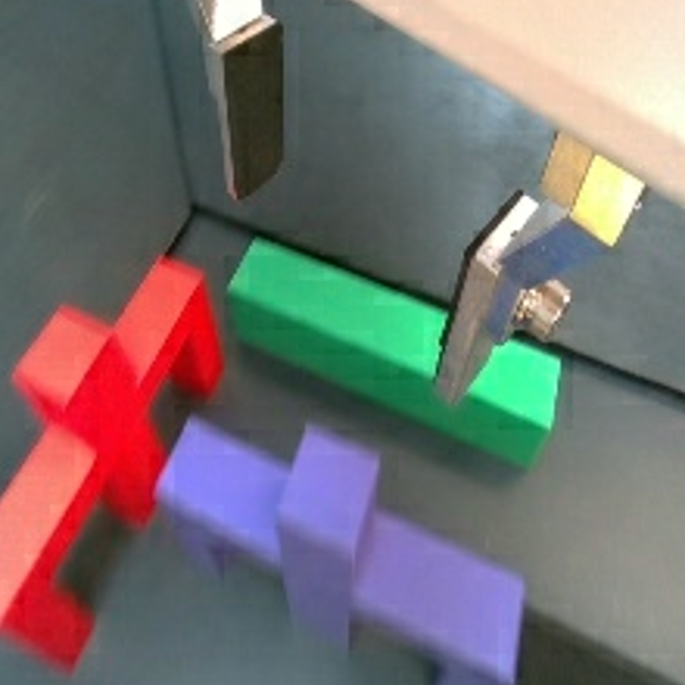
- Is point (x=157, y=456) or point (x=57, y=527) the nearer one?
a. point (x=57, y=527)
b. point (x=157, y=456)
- a. point (x=57, y=527)
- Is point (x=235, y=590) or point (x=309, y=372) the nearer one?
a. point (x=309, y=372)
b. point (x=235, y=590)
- b. point (x=235, y=590)
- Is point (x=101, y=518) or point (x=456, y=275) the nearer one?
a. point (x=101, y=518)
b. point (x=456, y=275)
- a. point (x=101, y=518)
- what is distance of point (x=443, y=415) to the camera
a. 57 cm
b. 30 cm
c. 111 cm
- b. 30 cm
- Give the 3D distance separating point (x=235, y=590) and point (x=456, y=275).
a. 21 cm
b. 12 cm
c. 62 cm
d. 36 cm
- a. 21 cm
